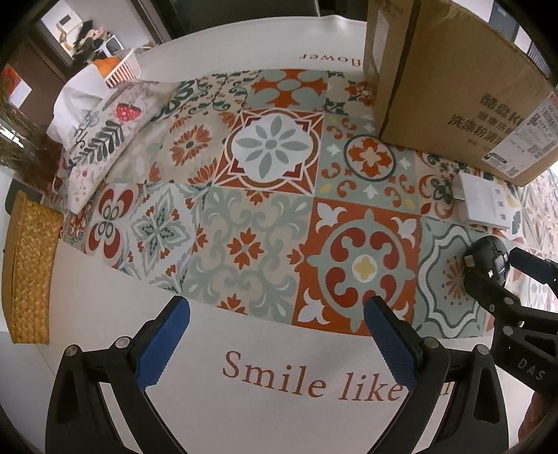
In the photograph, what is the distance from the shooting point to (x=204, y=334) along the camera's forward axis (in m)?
0.155

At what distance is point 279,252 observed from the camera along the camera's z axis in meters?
0.162

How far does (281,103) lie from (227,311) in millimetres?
213

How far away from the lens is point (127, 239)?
190 millimetres

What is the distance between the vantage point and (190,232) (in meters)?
0.179

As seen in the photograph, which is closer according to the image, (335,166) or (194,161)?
(335,166)

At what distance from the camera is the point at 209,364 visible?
0.484 feet

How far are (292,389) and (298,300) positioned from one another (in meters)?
0.072

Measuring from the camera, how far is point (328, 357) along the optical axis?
5.39 inches

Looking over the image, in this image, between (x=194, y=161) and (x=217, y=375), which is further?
(x=194, y=161)

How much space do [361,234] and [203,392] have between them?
0.187m

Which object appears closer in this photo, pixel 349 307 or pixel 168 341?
pixel 168 341

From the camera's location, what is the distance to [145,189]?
202 millimetres

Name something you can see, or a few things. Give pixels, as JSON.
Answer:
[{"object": "adapter", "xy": [490, 256]}, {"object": "woven straw mat", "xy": [29, 269]}, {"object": "hub", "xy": [488, 199]}, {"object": "floral cushion", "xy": [101, 139]}, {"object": "box", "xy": [453, 80]}]

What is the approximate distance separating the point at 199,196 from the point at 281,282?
10.8 cm

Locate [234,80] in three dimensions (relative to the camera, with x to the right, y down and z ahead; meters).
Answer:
(-0.058, -0.212, 0.230)

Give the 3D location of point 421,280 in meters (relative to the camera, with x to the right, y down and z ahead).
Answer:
(0.114, 0.034, 0.139)

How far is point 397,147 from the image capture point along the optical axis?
0.170m
